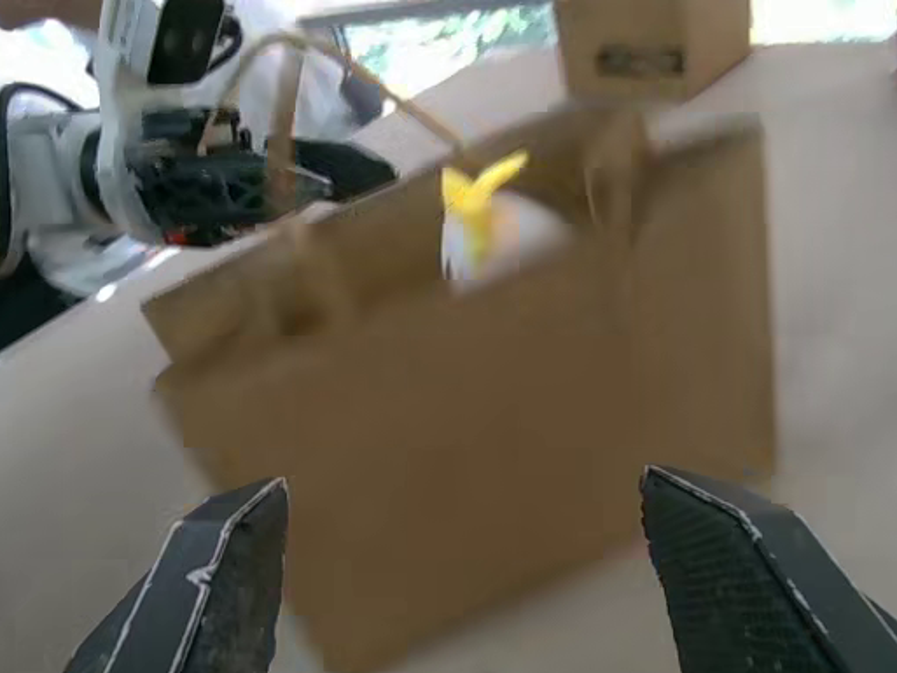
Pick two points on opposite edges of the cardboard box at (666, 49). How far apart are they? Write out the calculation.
Physical size ≈ 15.6 cm
Endpoints: (560, 49), (750, 49)
Size in the image = 750 - 560 = 190 px
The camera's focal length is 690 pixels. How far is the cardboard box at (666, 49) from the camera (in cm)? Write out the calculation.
Distance = focal length × physical size / size in the image = 690 × 15.6 / 190 = 56.7 cm
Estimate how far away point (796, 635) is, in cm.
6.3
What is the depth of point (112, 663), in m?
0.061
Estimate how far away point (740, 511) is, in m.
0.076
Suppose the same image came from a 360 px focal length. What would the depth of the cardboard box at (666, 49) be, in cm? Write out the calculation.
Distance = focal length × physical size / size in the image = 360 × 15.6 / 190 = 29.6 cm
